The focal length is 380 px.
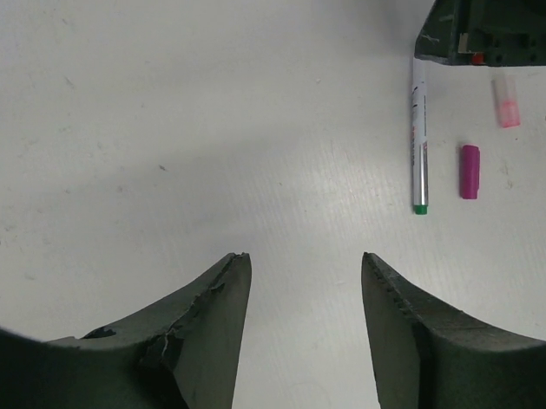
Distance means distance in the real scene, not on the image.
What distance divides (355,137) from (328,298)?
0.416 ft

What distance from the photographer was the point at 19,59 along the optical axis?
289 millimetres

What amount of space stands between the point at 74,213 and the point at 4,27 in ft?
0.462

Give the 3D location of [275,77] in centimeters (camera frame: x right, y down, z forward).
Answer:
(0.3, -9.5, 28.4)

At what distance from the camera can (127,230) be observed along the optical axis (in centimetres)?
29.4

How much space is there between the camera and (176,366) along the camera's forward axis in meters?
0.070

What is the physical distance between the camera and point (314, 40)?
0.924ft

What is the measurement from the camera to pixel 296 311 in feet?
0.962

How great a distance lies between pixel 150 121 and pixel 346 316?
21.1cm

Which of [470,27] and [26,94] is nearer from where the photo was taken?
[470,27]

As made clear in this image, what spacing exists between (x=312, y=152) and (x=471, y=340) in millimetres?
233

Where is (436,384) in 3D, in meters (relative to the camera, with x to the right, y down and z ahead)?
(0.030, 0.033, 0.066)

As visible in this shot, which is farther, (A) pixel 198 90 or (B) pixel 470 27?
(A) pixel 198 90

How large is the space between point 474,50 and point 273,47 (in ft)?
0.493

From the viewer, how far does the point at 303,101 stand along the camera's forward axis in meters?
0.284

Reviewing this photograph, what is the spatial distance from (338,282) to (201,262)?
10.7 cm

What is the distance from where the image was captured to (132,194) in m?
0.292

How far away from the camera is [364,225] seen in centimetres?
28.8

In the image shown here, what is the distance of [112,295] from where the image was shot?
0.973ft

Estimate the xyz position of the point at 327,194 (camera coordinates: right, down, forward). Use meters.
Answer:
(0.042, -0.008, 0.288)

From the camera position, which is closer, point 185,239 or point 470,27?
point 470,27
